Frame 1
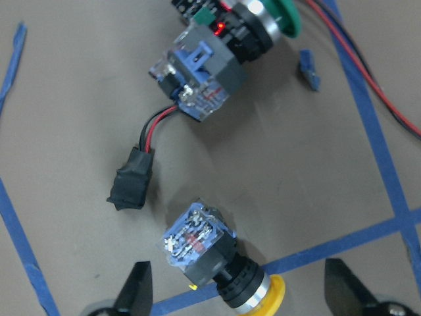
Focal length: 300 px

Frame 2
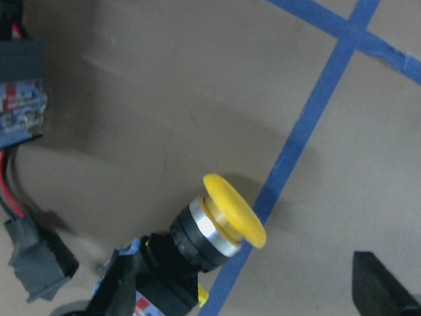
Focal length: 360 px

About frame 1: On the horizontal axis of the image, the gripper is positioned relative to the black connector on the right.
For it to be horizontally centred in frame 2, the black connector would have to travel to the right.
